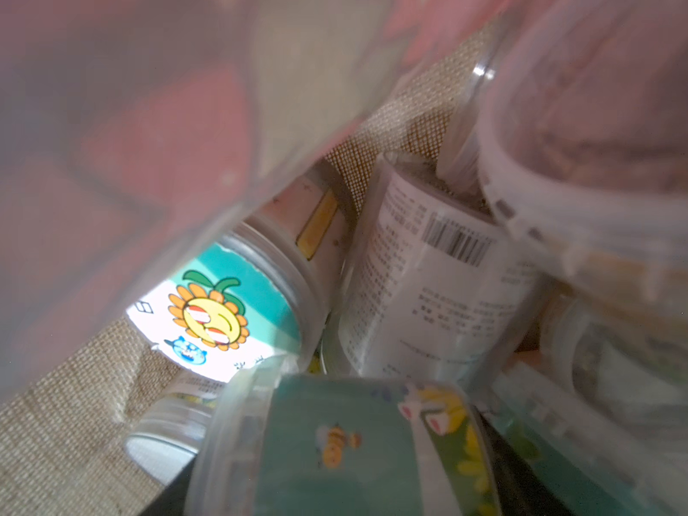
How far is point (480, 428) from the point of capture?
0.070 m

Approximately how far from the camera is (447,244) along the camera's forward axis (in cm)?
8.3

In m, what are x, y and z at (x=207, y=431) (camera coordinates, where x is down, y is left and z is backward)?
(0.038, 0.032, -0.070)

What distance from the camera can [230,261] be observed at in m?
0.090

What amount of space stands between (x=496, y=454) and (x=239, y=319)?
0.275 feet

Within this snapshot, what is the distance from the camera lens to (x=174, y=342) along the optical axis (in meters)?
0.116

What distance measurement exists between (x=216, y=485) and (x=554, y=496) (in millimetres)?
69

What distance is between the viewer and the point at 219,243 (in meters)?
0.088

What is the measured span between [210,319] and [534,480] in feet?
0.335

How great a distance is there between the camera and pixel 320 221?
11.3 cm

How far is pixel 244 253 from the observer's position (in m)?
0.089

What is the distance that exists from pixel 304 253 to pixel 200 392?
0.267 feet

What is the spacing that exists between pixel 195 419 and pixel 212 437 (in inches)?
2.69

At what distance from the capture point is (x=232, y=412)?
6.9 centimetres

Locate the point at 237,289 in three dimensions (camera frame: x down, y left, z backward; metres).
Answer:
(0.010, 0.034, -0.095)

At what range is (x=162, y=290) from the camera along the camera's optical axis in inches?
3.99

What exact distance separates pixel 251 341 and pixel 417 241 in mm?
67

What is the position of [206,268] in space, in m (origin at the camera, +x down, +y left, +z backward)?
(0.003, 0.043, -0.093)
